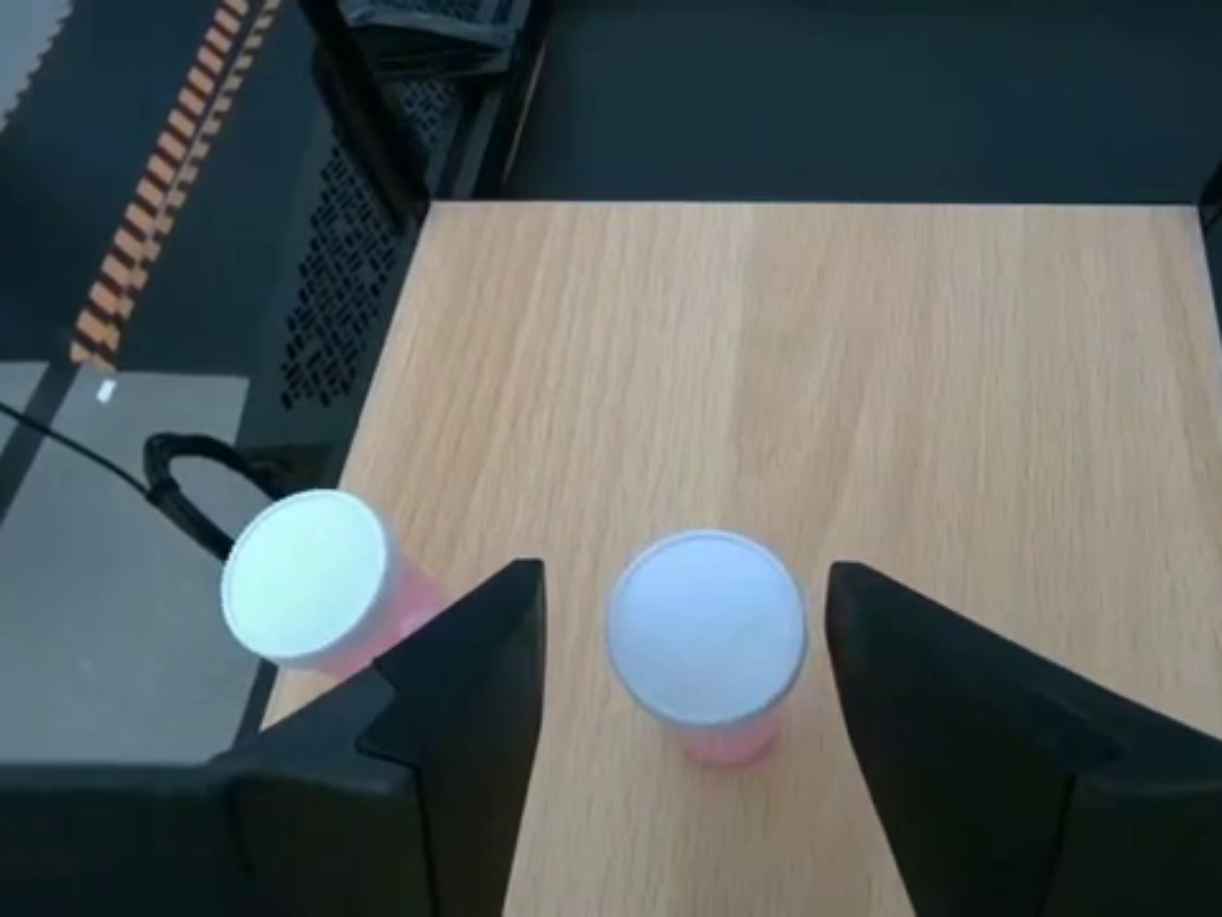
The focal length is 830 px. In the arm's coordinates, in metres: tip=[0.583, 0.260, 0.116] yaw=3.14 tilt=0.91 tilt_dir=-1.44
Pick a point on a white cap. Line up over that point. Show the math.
White cap: at (709, 645)
Going straight down, the gripper lands at: (686, 611)
Gap right in the image ≈ 0.003 m
Gap up in the image ≈ -0.006 m
Image right, in the arm's axes = (cos(yaw), sin(yaw)) = (cos(3.14), sin(3.14)) = (-1.000, 0.002)
Image up, in the arm's axes = (-sin(yaw), cos(yaw)) = (-0.002, -1.000)
Move = gap right × image right + gap up × image up = 0.003 × (-1.000, 0.002) + (-0.006) × (-0.002, -1.000) = (-0.003, 0.006) m
Target = tip + move = (0.583, 0.260) + (-0.003, 0.006) = (0.580, 0.266) m
Length of the move = √((-0.003)² + 0.006²) = 0.007 m
Lined up to begin with (within 0.02 m)? 0.007 < 0.02, so yes
